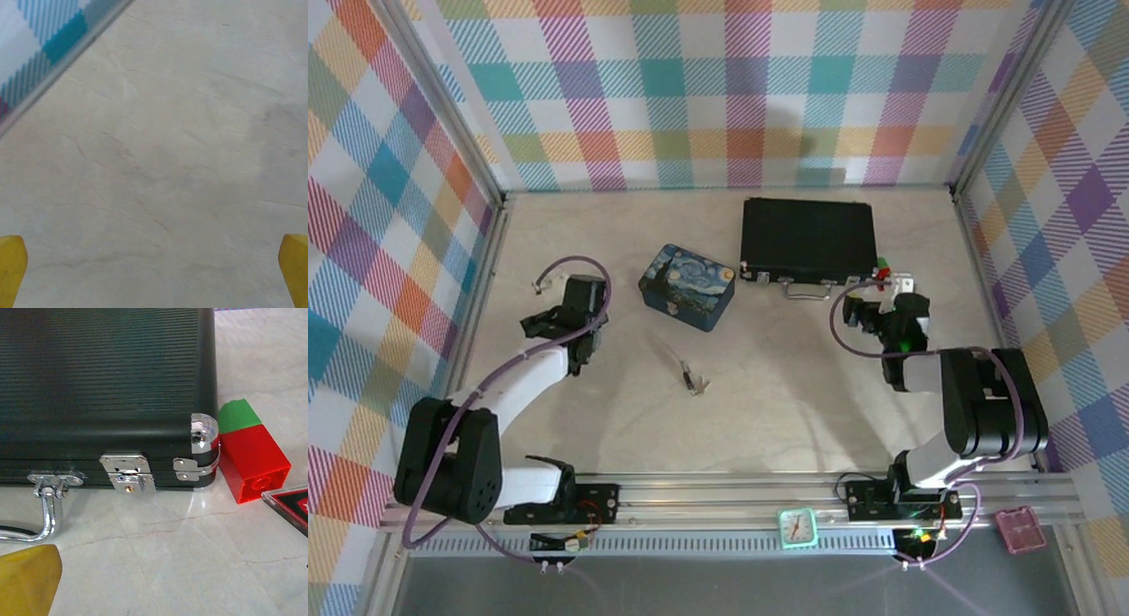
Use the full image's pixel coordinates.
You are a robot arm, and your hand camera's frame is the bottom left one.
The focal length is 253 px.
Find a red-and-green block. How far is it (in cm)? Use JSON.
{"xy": [252, 452], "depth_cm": 16.0}
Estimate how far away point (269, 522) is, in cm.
16.3
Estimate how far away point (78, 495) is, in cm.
18.5
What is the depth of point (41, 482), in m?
0.16
